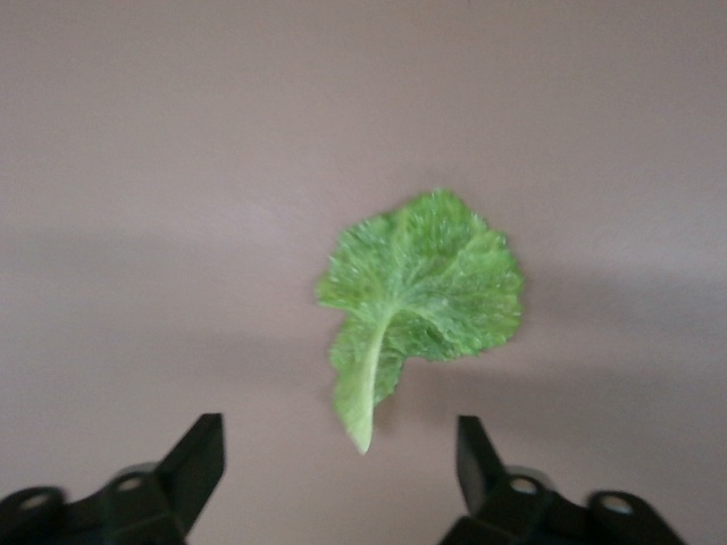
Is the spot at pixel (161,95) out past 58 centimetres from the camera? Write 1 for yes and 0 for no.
0
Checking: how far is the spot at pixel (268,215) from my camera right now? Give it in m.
approx. 0.311 metres
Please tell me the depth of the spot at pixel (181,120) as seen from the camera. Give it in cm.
approx. 31.6 centimetres
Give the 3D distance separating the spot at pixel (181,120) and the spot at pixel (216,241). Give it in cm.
approx. 9.1 centimetres
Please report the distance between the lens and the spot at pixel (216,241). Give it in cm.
approx. 31.7 centimetres
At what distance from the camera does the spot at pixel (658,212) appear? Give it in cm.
approx. 27.6 centimetres
